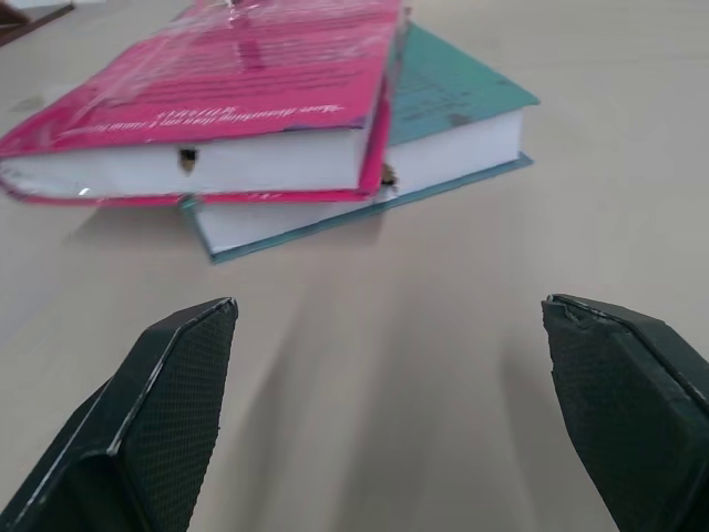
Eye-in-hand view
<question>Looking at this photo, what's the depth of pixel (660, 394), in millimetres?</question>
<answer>61 mm.</answer>
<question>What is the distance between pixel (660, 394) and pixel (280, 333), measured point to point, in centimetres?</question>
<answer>11.2 cm.</answer>
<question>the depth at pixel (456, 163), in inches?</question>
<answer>8.0 in.</answer>
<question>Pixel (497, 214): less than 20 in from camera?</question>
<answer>Yep.</answer>
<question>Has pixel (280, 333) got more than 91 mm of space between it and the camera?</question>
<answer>Yep.</answer>
